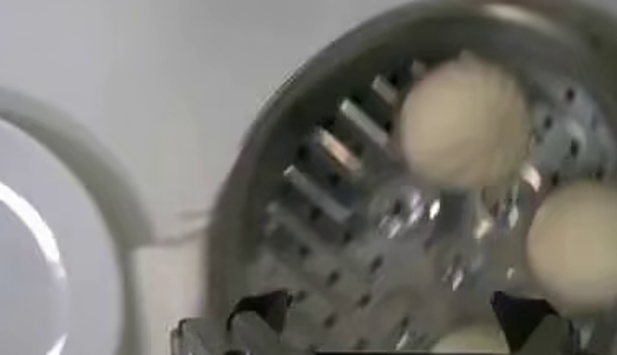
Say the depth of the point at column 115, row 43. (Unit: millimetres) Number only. 452
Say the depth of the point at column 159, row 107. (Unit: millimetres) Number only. 457
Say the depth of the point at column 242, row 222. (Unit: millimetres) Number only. 328
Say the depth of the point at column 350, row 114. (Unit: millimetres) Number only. 338
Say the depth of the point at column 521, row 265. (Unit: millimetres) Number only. 342
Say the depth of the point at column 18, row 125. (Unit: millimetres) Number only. 457
